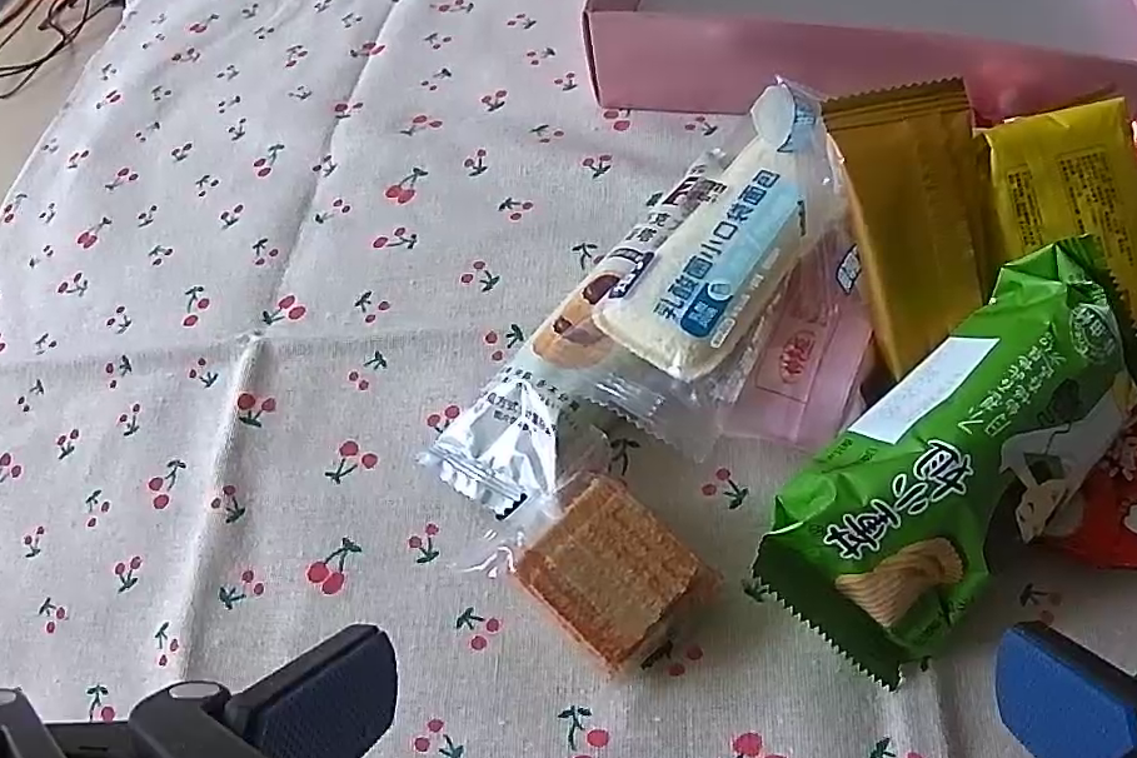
Can you estimate how wide the wafer biscuit pack at (608,572) actually is? Use centimetres. A rough figure will do. Reply in plain English. I'd say 5 centimetres.
Which is at a greater distance from the camera, the green chip bag at (955,465) or the desk at (176,264)? Reply in plain English. The desk is the more distant one.
I want to know how far the wafer biscuit pack at (608,572) is from the camera. Use centimetres. A rough figure will do. Reply in plain English. 22 centimetres from the camera.
